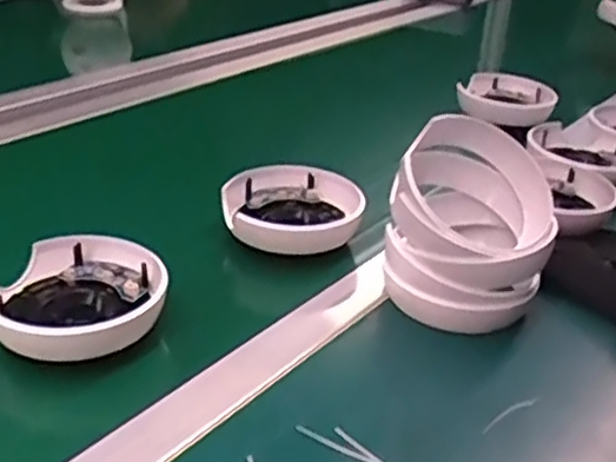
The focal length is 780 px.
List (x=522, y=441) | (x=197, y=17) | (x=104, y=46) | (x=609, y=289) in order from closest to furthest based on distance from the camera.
(x=522, y=441), (x=609, y=289), (x=104, y=46), (x=197, y=17)

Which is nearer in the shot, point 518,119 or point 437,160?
point 437,160

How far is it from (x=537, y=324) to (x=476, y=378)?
0.10m

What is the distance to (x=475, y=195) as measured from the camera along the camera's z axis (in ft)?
2.02

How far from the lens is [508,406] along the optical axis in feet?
1.65

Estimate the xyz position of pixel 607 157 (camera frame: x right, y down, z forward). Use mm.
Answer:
(315, -77, 816)

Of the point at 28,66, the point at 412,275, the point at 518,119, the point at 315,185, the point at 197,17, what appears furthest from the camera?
the point at 197,17

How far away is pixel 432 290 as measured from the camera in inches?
21.32

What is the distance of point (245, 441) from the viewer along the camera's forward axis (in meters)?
0.45

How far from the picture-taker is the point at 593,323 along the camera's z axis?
59.4 cm

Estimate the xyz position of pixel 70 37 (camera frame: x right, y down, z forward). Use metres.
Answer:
(-0.398, -0.325, 1.324)

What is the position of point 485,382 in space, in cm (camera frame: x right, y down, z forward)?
(11.9, 10.1, 52.0)

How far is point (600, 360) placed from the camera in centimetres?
55.8

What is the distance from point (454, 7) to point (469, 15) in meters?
0.04

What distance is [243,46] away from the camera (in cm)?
160.5

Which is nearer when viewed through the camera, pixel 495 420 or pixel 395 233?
pixel 495 420

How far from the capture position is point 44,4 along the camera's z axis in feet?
4.84

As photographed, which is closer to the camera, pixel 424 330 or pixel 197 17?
pixel 424 330

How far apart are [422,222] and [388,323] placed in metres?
0.09

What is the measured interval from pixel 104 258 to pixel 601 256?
15.85 inches

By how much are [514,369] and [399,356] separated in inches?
3.08

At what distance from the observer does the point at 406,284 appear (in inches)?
22.00

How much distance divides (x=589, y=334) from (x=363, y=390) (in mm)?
197
